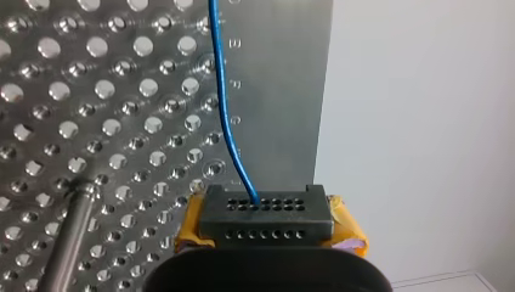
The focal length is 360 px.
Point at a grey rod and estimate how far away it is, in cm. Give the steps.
Position in the image: (61, 267)
Opposite edges: (58, 235), (80, 243)
Span in the image = √((80 - 58)² + (243 - 235)²) = 23 px
True span ≈ 1.0 cm
Depth = focal length · true span / span in the image = 360 · 1.0 / 23 = 15.7 cm
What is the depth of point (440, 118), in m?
1.034
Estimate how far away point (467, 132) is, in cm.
108.0
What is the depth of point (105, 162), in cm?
19.3
